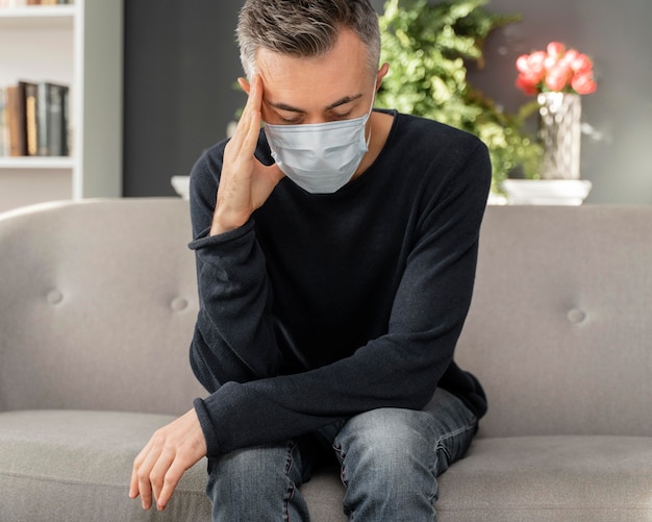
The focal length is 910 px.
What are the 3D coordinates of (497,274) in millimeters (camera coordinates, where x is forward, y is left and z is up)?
(1889, -356, -28)

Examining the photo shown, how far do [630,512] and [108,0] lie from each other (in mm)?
2734

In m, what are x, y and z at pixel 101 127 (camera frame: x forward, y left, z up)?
(3.36, 0.83, 0.49)

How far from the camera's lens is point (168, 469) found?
1.24 metres

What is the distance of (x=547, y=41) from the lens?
3.37 m

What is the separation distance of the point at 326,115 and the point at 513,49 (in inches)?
89.3

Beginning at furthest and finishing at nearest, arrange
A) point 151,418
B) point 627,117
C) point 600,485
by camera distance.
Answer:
point 627,117 > point 151,418 > point 600,485

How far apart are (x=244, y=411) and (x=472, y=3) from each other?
232cm

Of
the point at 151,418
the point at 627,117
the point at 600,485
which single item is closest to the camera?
the point at 600,485

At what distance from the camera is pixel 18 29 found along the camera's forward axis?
11.2ft

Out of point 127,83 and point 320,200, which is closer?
point 320,200

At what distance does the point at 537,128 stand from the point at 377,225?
2.03 metres

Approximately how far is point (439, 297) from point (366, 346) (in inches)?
5.2

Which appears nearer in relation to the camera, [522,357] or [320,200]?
[320,200]

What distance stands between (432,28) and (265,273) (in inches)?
79.5

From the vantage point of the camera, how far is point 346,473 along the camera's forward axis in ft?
4.19

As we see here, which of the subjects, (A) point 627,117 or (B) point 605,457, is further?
(A) point 627,117

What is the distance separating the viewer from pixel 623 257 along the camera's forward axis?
186 cm

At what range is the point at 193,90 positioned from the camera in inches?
139

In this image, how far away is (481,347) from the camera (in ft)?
6.12

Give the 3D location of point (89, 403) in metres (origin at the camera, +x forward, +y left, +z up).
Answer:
(1.94, 0.50, -0.30)

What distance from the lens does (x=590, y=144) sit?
3.39 m

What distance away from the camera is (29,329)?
196 centimetres
